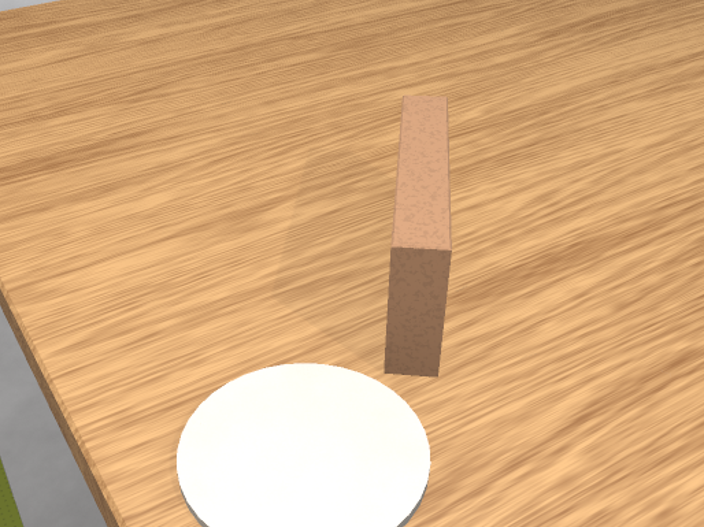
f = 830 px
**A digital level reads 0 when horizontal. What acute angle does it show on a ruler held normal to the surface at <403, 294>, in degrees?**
0

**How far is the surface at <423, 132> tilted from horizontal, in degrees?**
0

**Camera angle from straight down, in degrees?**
54

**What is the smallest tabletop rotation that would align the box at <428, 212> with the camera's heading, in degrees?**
4

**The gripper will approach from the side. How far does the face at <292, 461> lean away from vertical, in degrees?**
90

